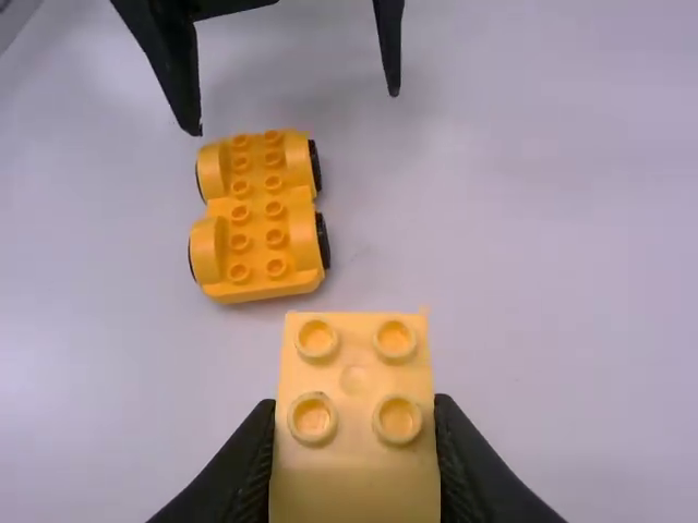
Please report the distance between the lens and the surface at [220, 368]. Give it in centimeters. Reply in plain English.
Along the camera's viewing axis, the surface at [220, 368] is 18.7 cm out.
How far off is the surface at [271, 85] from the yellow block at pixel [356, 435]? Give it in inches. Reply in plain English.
As the crow flies, the yellow block at pixel [356, 435] to the surface at [271, 85] is 10.1 in.
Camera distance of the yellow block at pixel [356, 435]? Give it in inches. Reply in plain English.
The yellow block at pixel [356, 435] is at a depth of 3.2 in.
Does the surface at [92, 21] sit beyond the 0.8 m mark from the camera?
No.
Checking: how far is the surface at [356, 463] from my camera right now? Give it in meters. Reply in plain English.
The surface at [356, 463] appears at a camera distance of 0.080 m.
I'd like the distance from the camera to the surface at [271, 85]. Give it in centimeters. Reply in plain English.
Looking through the camera, the surface at [271, 85] is about 28.2 cm away.
